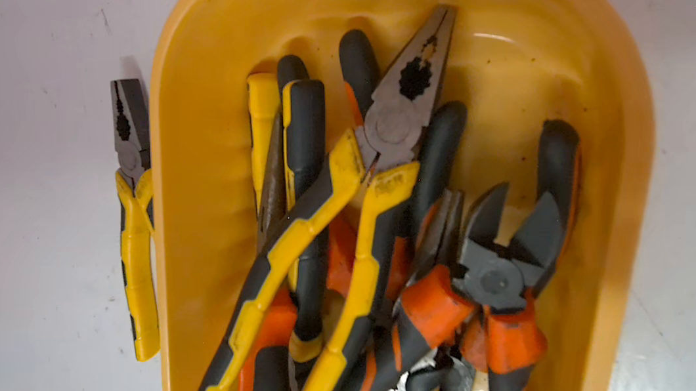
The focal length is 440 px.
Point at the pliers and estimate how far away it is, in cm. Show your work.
Pixel: (133, 176)
Opposite edges: (127, 78), (145, 359)
Apparent span = sqrt((145 - 127)^2 + (359 - 78)^2) = 282 px
Real span: about 17.1 cm
Depth = focal length * real span / apparent span = 440 * 17.1 / 282 = 26.7 cm
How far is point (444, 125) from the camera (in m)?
0.164
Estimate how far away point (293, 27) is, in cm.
20.9
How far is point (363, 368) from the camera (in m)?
0.171
